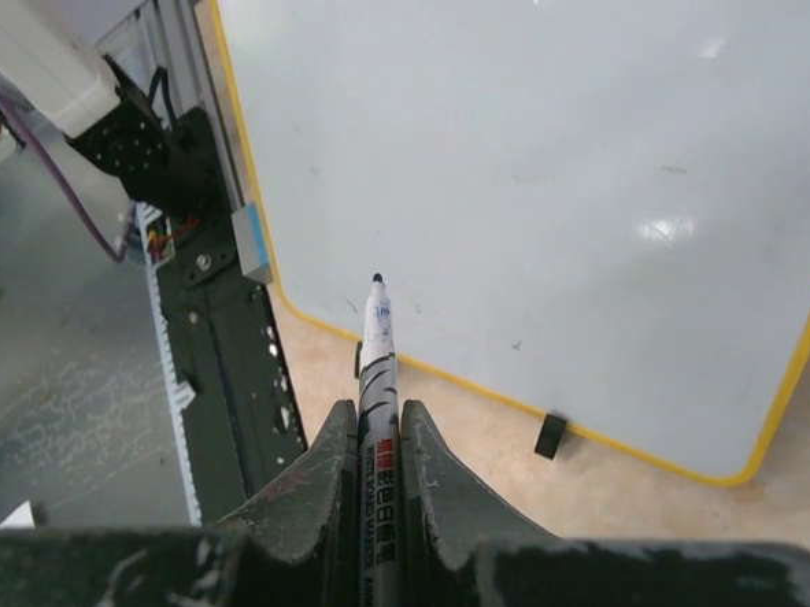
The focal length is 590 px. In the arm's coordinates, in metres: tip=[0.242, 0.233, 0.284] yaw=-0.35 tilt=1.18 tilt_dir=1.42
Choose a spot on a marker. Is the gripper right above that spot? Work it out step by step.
Marker: pixel (378, 439)
Where the gripper would land: (569, 466)
Error right in the image ≈ 0.015 m (measured in the arm's xy plane; from this camera angle, the point appears left of the landing spot)
Error up in the image ≈ -0.009 m (measured in the arm's xy plane; from this camera angle, the point appears above the landing spot)
Image right, in the arm's axes = (cos(yaw), sin(yaw)) = (cos(-0.35), sin(-0.35)) = (0.939, -0.343)
Image up, in the arm's axes = (-sin(yaw), cos(yaw)) = (0.343, 0.939)
Move = error right * image right + error up * image up = 0.015 * (0.939, -0.343) + (-0.009) * (0.343, 0.939) = (0.011, -0.014) m
New position = tip + move = (0.242, 0.233) + (0.011, -0.014) = (0.253, 0.219) m
Length of the move = sqrt(0.011^2 + (-0.014)^2) = 0.018 m
Lined up (within 0.02 m)? 0.018 < 0.02, so yes
